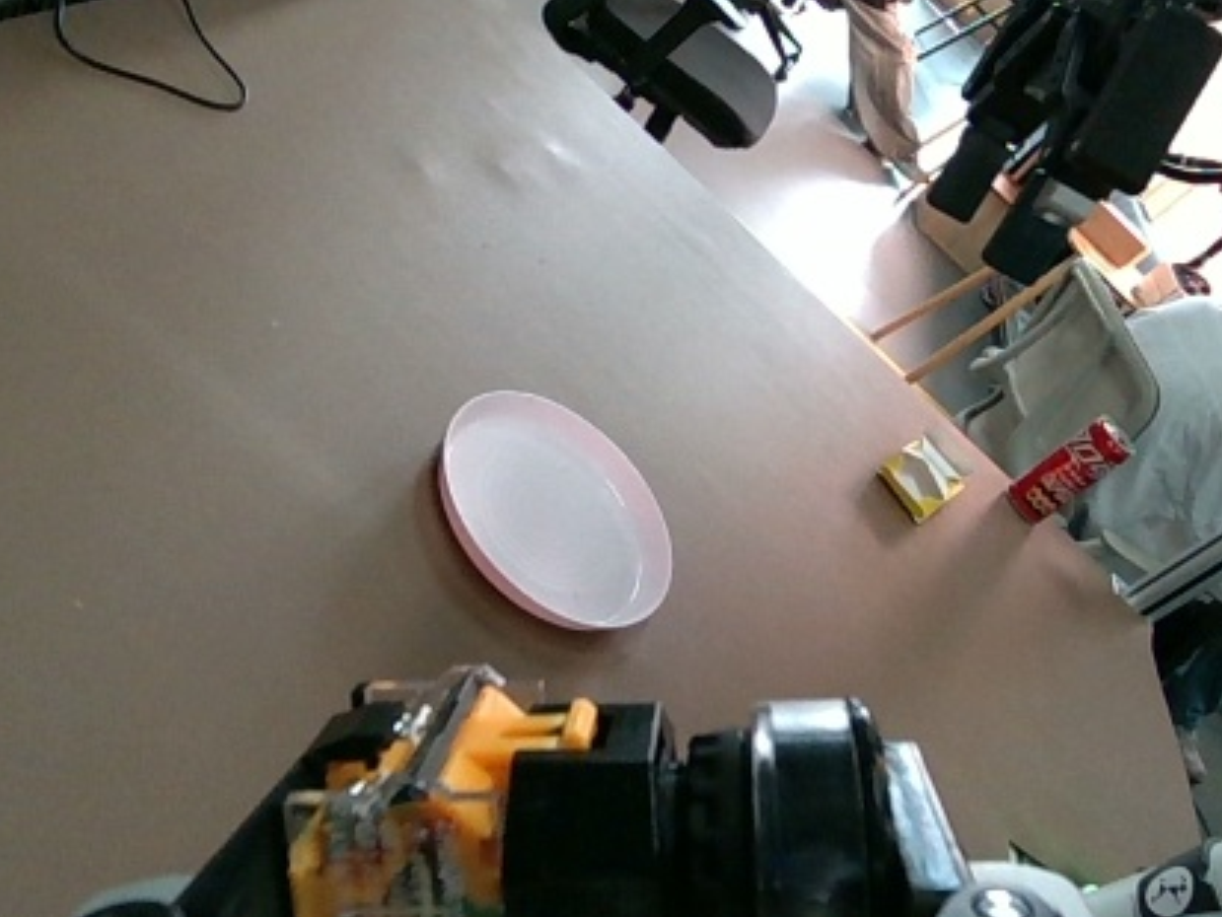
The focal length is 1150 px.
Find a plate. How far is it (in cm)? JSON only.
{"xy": [560, 522], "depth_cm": 78.0}
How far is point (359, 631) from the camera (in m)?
0.610
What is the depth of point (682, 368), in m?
1.055
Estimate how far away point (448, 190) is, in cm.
97.2
